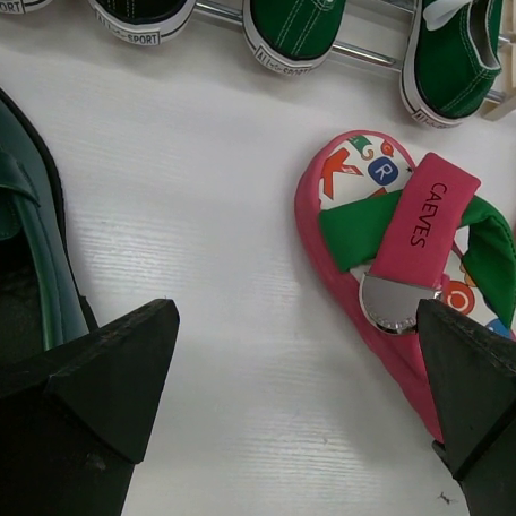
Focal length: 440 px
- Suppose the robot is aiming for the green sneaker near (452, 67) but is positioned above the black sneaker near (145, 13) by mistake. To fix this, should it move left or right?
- Right
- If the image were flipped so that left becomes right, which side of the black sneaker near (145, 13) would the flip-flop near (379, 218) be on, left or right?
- Left
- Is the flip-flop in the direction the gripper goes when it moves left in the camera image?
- No
